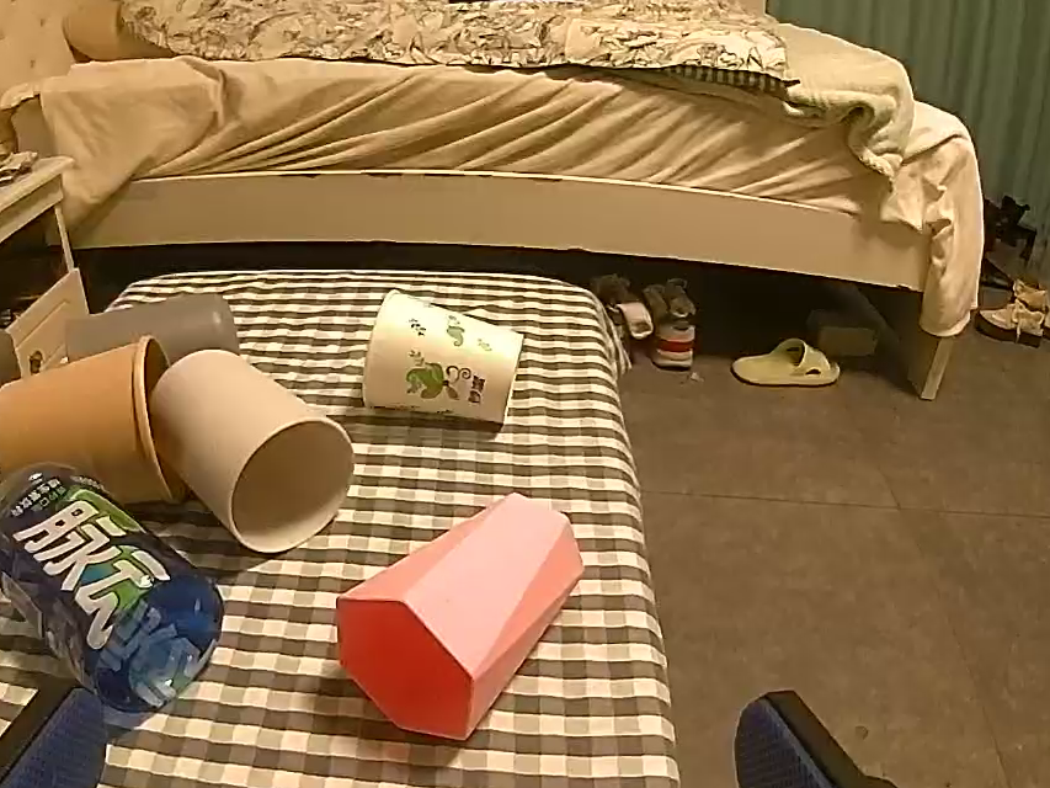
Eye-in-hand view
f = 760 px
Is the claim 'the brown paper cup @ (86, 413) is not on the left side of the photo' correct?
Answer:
No.
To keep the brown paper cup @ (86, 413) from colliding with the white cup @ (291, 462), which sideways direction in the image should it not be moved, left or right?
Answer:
Right.
